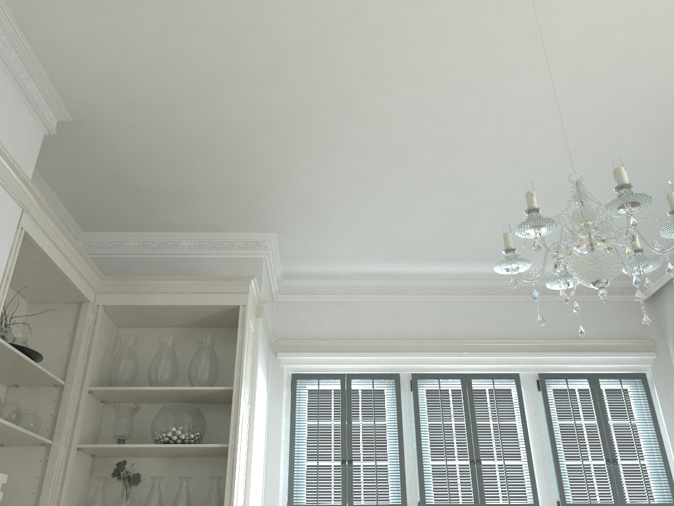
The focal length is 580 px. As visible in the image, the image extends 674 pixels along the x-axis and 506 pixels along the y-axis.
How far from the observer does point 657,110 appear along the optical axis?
3136 mm

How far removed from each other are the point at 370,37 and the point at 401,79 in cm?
32

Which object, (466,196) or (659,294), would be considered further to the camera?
(659,294)

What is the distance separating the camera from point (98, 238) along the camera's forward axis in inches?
168

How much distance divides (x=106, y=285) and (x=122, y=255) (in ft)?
1.93

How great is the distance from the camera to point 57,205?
3.90m

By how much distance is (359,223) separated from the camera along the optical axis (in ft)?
13.7

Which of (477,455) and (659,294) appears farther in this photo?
(659,294)

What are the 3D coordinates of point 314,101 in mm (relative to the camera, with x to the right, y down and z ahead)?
(-119, -796, 3062)

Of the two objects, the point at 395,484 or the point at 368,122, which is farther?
the point at 395,484

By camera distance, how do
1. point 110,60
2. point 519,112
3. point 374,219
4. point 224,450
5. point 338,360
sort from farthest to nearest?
point 338,360
point 374,219
point 224,450
point 519,112
point 110,60

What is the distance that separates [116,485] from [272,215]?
1955 millimetres

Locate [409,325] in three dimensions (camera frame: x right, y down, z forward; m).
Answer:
(0.60, 0.61, 4.87)

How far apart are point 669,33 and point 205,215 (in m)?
2.90

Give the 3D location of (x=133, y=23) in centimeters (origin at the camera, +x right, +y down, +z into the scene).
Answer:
(-91, -103, 262)

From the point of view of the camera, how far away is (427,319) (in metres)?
4.90

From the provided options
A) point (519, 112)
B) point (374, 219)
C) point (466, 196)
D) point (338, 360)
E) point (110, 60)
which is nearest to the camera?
point (110, 60)

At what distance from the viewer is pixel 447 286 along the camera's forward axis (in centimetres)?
501

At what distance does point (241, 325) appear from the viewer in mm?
3596

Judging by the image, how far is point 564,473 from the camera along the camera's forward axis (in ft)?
14.4

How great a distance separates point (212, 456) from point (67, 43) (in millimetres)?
2433

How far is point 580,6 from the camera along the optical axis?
2550 millimetres

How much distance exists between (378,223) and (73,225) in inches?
85.2
